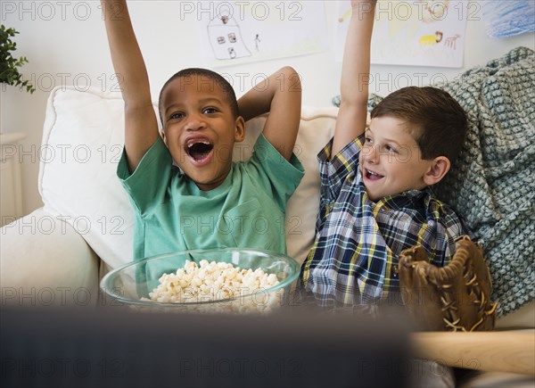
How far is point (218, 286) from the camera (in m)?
1.01
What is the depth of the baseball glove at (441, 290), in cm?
99.9
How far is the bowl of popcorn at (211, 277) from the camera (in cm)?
103.4
